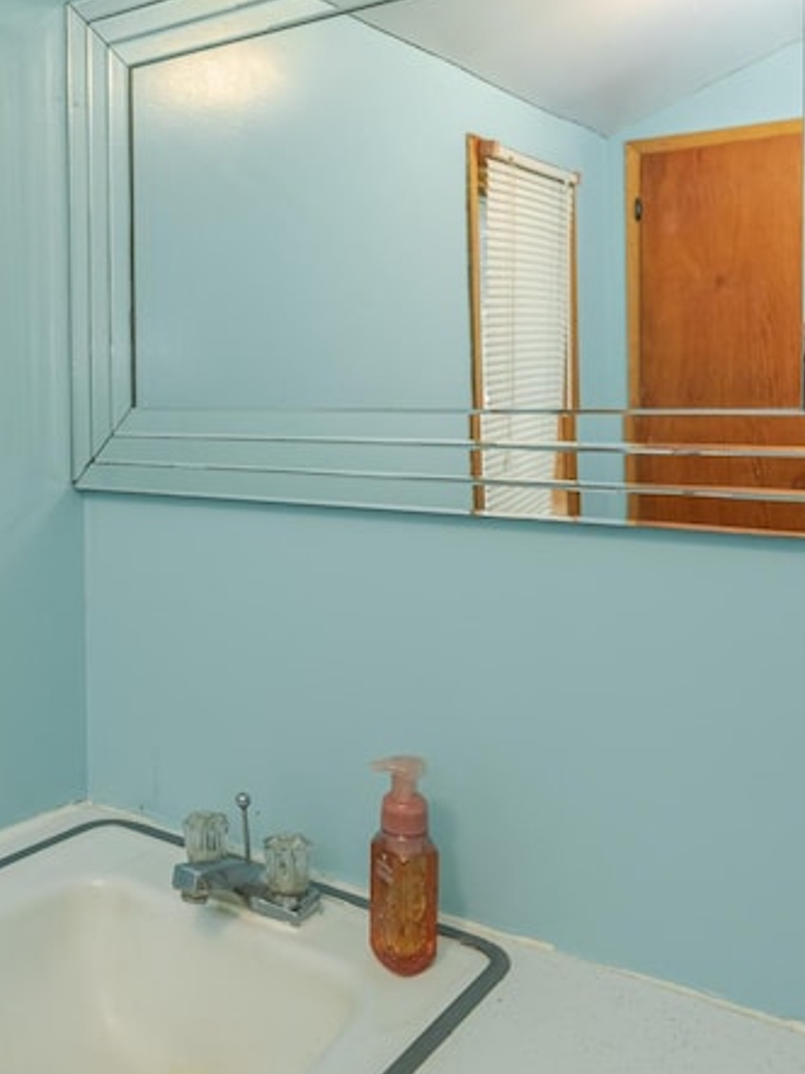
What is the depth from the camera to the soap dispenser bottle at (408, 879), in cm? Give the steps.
Edges: (405, 756), (403, 977)
Real size across the view ≈ 19.7 cm
Size in pixels = √((405 - 403)² + (977 - 756)²) = 221 px
Focal length ≈ 1100 px
Distance from the camera = focal length · real size / size in pixels = 1100 · 19.7 / 221 = 98.1 cm
